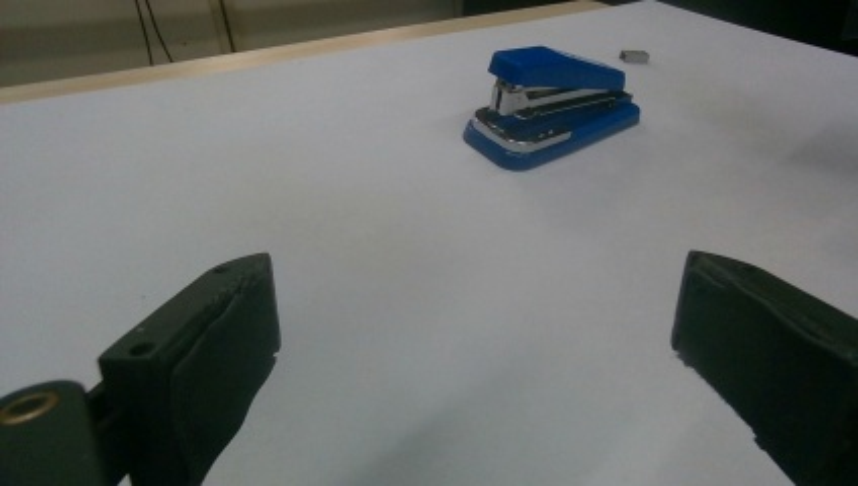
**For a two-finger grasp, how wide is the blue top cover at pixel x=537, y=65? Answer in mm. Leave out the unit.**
21

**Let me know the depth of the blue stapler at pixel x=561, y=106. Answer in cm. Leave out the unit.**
28.4

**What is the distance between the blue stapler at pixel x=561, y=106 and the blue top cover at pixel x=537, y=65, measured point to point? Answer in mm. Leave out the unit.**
44

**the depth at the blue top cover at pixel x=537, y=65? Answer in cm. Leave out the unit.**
25.0

